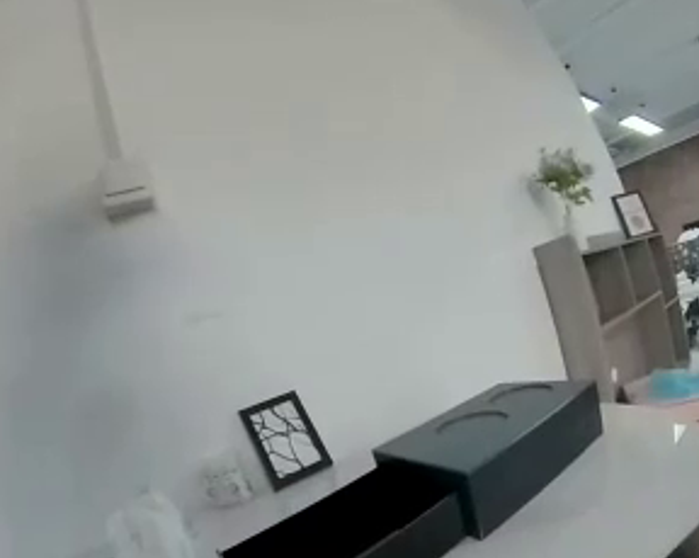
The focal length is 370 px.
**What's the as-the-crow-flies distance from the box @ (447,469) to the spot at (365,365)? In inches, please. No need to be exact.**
About 17 inches.

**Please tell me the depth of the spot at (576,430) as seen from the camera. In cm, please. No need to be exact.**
About 35 centimeters.

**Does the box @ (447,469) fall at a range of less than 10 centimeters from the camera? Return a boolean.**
False

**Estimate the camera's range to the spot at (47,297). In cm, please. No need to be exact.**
About 49 centimeters.

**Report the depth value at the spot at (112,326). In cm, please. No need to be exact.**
About 53 centimeters.

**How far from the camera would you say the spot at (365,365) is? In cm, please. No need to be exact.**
About 71 centimeters.

